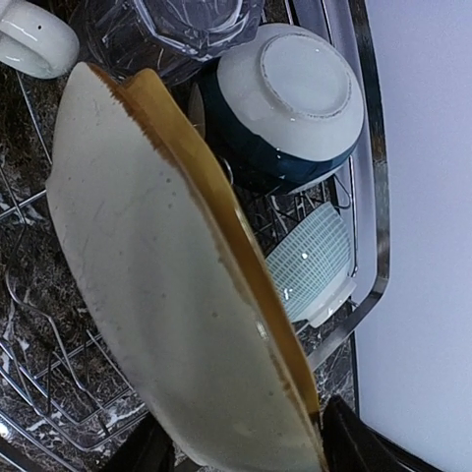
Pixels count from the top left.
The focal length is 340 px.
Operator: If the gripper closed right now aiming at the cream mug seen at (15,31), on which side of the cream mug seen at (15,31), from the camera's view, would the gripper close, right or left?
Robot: right
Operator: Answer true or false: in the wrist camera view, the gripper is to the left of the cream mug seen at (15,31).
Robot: false
